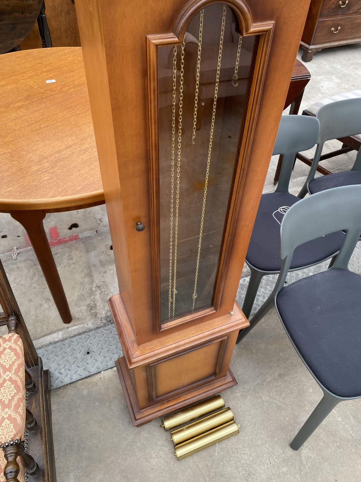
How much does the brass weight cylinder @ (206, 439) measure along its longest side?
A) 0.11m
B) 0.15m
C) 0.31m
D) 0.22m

D

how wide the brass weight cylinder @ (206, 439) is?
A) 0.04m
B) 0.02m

A

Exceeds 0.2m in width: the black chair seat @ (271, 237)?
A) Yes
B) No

A

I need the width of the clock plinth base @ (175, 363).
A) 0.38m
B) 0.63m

A

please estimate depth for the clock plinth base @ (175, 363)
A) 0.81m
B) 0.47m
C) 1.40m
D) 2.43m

C

